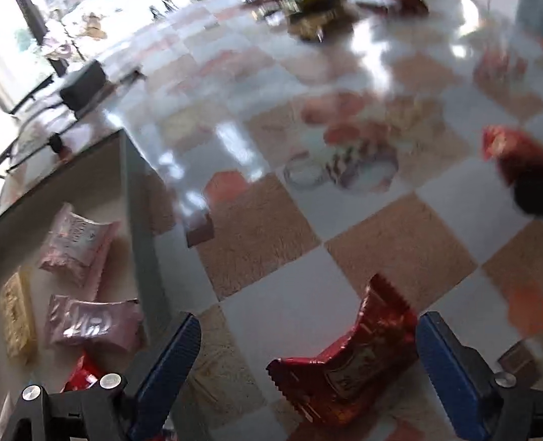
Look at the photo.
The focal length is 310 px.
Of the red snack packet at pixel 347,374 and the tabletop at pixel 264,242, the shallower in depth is the red snack packet.
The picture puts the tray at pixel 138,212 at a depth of 7.2 in.
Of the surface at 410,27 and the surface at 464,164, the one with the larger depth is the surface at 410,27.
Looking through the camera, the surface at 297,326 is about 5.8 in away.
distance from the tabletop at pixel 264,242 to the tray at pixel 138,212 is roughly 3.2 in
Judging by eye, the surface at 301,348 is 5.6 in from the camera.
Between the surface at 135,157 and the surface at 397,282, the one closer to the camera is the surface at 397,282.
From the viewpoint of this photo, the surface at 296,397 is 4.7 in away.
